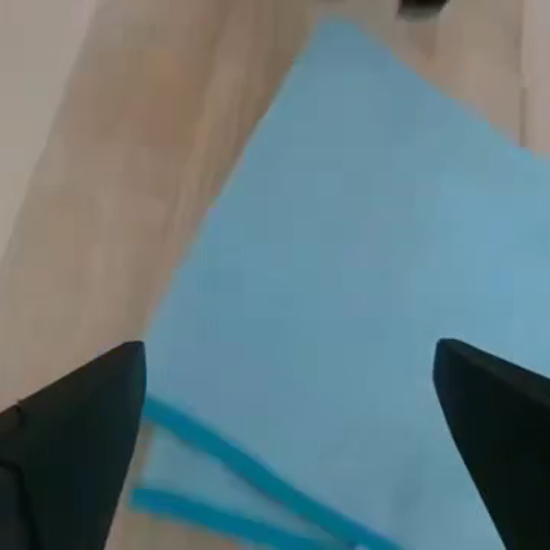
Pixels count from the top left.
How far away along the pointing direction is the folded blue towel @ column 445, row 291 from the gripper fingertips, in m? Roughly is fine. Roughly 0.08 metres.
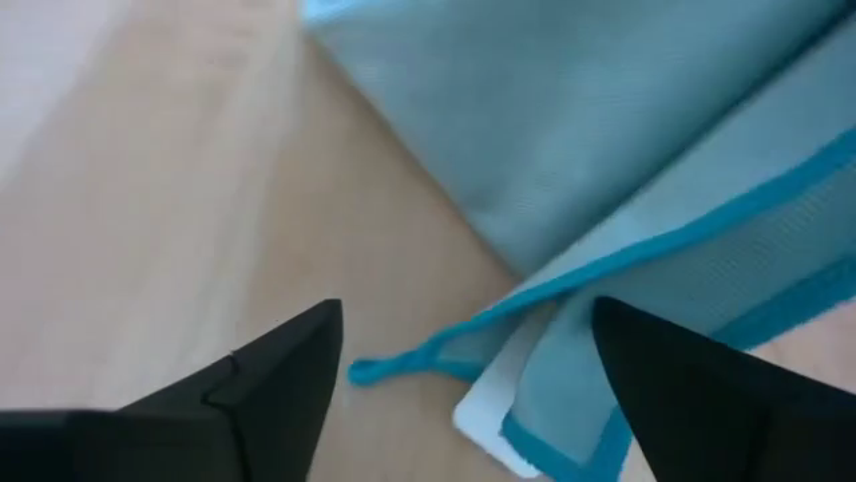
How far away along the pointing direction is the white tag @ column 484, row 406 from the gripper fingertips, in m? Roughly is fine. Roughly 0.02 metres.
